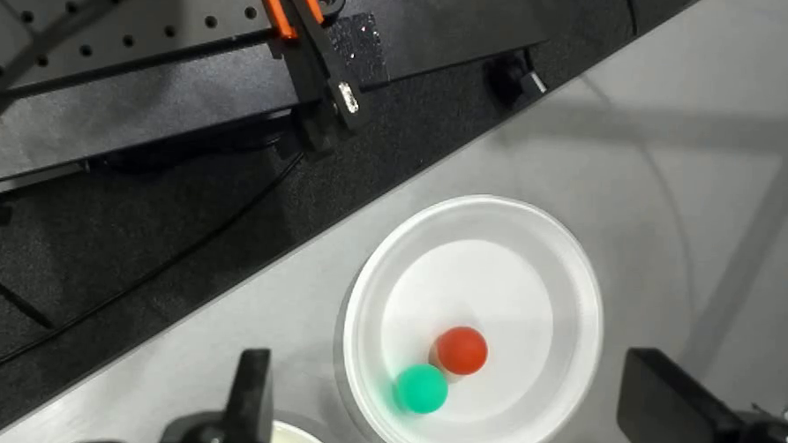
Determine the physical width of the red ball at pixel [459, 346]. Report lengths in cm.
The red ball at pixel [459, 346]: about 4.0 centimeters.

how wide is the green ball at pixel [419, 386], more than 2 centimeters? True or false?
True

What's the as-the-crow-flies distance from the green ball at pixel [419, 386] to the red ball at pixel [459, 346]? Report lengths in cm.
My estimate is 4.4 centimeters.

